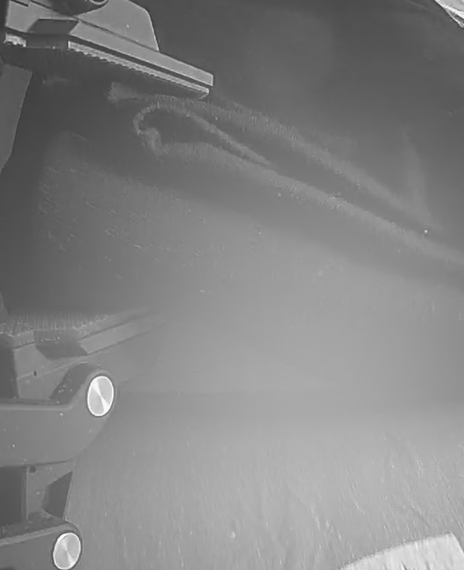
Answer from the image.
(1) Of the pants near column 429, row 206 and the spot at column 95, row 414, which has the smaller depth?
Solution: spot at column 95, row 414
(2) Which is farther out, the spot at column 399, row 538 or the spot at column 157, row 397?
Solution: spot at column 157, row 397
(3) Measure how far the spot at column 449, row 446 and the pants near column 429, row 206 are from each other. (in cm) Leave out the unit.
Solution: 6.2
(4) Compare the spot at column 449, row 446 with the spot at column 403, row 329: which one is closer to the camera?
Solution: spot at column 403, row 329
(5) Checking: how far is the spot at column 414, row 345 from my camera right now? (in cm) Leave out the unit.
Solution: 10.3
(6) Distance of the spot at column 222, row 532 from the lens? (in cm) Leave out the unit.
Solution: 10.5
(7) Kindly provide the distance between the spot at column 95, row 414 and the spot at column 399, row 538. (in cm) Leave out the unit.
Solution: 7.1
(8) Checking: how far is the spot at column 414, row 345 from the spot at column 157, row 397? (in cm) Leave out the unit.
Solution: 6.1
